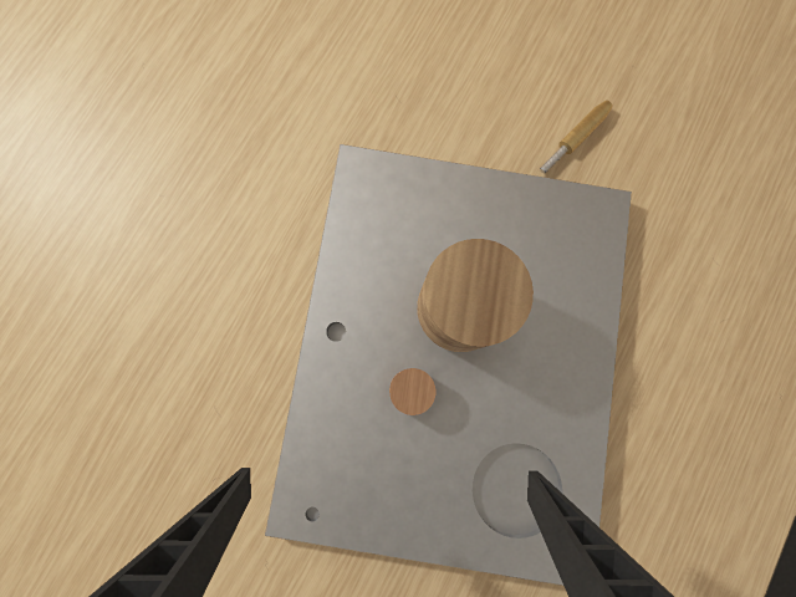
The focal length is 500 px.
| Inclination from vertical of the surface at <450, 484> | 90 degrees |
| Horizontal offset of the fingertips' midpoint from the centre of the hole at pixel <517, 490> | 61 mm |
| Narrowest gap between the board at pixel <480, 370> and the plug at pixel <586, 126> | 6 mm |
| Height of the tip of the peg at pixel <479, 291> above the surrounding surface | 48 mm |
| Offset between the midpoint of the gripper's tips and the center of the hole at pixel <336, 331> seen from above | 59 mm |
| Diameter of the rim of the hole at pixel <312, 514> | 6 mm |
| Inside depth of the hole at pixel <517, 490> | 5 mm |
